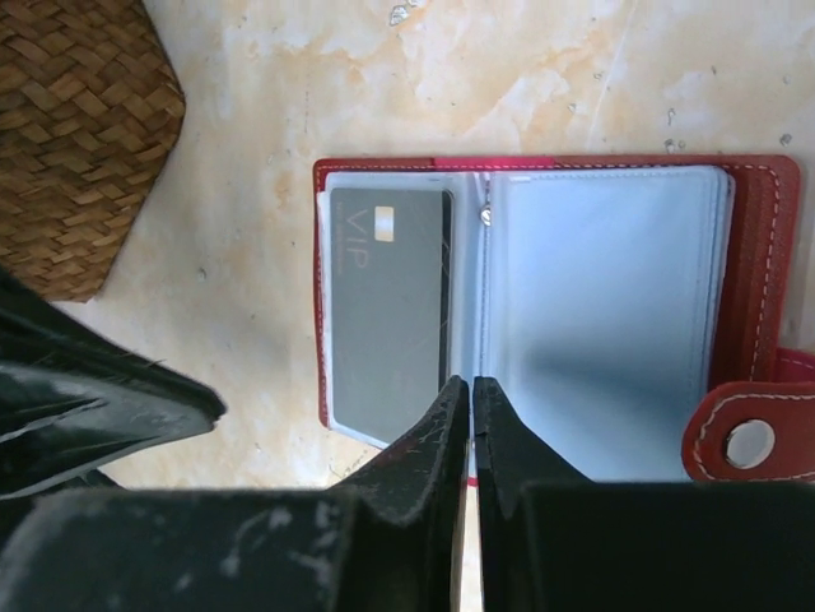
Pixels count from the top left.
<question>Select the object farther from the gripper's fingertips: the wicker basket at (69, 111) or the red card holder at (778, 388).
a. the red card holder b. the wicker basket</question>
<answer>b</answer>
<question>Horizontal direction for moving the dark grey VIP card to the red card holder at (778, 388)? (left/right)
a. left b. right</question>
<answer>b</answer>
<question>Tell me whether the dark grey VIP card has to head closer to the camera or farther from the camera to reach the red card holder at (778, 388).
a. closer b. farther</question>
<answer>a</answer>
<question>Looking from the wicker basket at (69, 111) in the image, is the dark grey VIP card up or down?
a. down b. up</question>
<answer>a</answer>
